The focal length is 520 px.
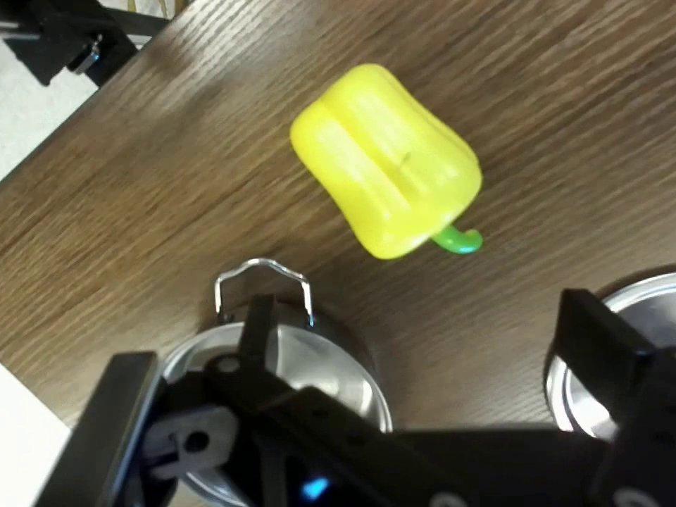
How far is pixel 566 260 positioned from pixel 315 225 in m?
0.101

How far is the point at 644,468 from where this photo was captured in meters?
0.076

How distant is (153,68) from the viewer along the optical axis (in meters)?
0.196

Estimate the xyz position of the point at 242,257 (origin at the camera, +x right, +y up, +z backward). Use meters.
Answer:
(-0.041, -0.002, -0.220)

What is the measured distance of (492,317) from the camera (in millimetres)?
218

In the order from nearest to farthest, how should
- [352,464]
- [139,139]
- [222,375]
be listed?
[352,464]
[222,375]
[139,139]

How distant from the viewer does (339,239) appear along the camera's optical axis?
21.2cm

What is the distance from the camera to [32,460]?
4.169ft

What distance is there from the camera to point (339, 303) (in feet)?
0.731

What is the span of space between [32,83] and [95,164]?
2.978 feet

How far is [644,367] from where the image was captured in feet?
0.398

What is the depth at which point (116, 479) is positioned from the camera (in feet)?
0.266

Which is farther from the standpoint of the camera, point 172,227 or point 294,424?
point 172,227

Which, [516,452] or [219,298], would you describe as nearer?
[516,452]

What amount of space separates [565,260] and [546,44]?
8.2cm

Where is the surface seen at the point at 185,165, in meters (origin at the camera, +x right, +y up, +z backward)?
(-0.062, 0.035, -0.209)

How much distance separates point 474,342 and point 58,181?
0.624ft

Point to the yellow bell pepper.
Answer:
[386, 162]
